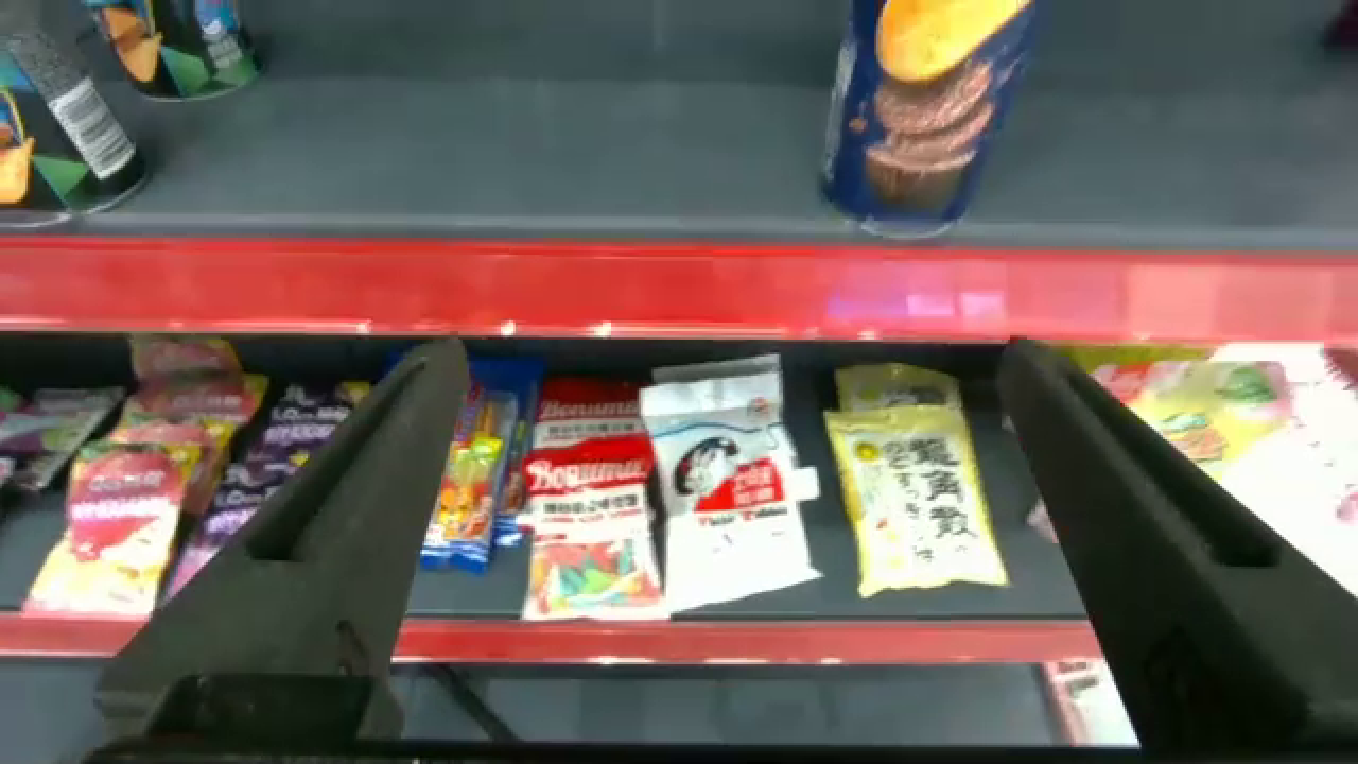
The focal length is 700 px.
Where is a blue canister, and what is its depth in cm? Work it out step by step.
Pixel: (921, 107)
Endpoints: (833, 98), (999, 123)
Size in the image = √((999 − 833)² + (123 − 98)²) = 168 px
Physical size ≈ 6.1 cm
Distance = focal length × physical size ÷ size in the image = 700 × 6.1 ÷ 168 = 25.4 cm
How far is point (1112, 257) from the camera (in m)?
0.291
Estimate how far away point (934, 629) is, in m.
0.612
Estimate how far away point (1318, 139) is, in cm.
34.7
